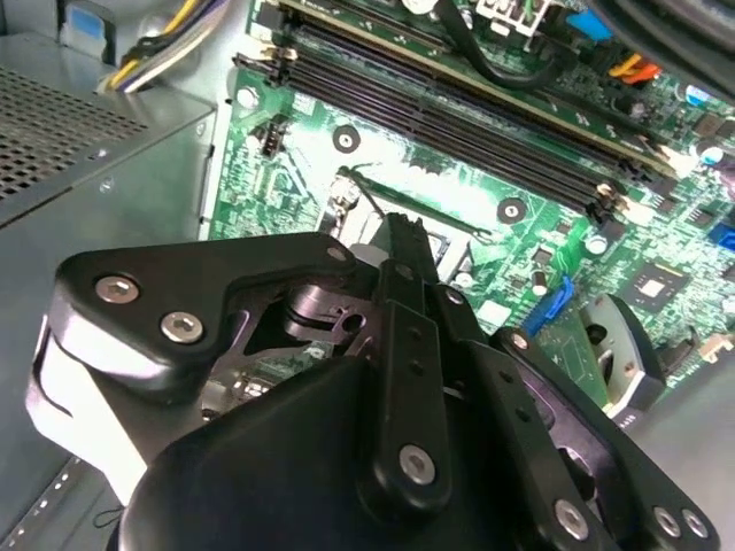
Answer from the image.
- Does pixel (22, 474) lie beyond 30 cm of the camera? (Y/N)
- N.
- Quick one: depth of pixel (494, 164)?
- The camera is 7.0 in from pixel (494, 164).
